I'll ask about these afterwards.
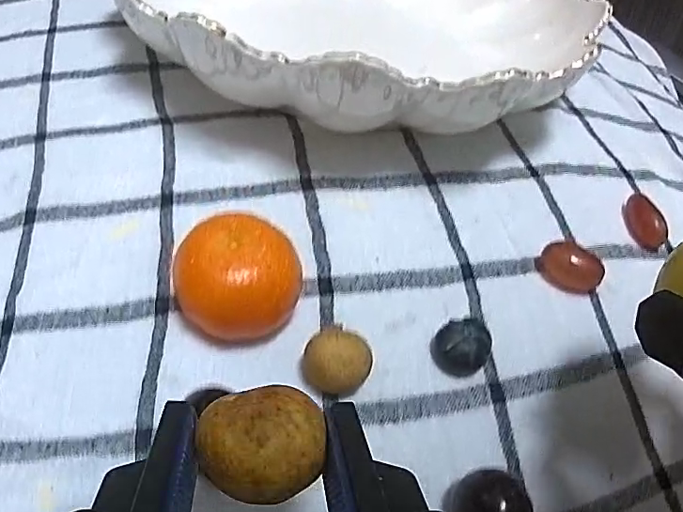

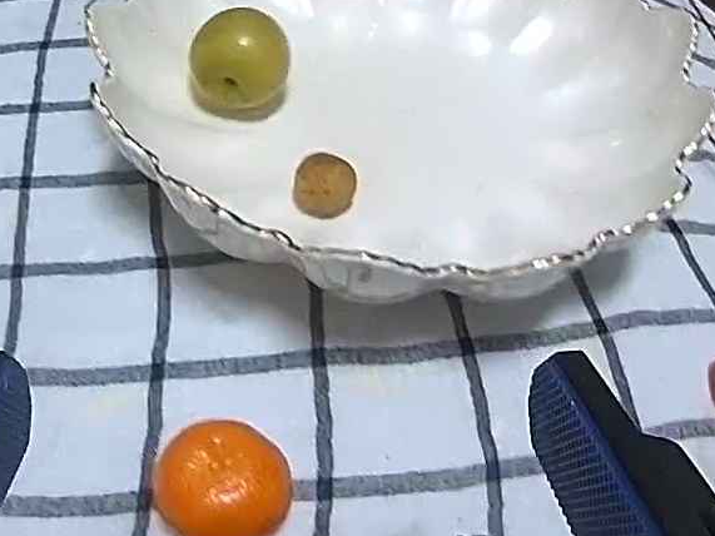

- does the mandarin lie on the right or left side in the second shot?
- Left.
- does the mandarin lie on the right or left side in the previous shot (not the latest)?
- Left.
